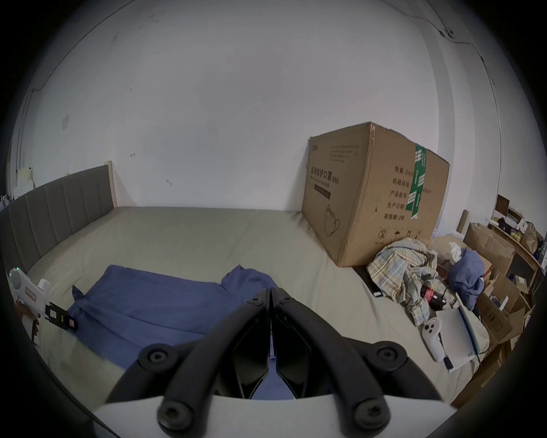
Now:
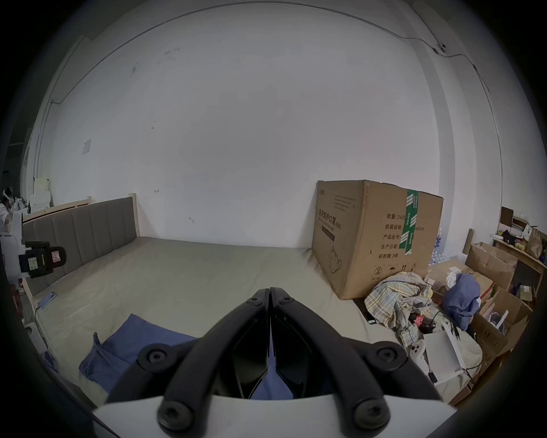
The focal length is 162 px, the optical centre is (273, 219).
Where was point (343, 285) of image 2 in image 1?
[341, 249]
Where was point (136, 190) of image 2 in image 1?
[112, 157]
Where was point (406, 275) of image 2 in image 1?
[412, 242]
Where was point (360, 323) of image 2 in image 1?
[365, 296]
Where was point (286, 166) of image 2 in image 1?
[275, 120]
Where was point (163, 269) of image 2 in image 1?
[135, 237]
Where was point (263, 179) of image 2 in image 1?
[248, 134]
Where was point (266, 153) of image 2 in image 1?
[253, 105]
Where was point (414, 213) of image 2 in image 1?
[422, 172]
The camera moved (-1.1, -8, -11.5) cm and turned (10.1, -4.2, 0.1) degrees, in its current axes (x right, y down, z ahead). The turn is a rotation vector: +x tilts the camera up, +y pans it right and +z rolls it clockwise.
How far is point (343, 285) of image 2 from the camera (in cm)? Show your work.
In image 1: (341, 249)
Lens distortion: too large to triangulate
Estimated depth ≈ 60.3 cm
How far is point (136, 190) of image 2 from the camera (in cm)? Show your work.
In image 1: (112, 157)
Lens distortion: too large to triangulate
Estimated depth ≈ 107.1 cm
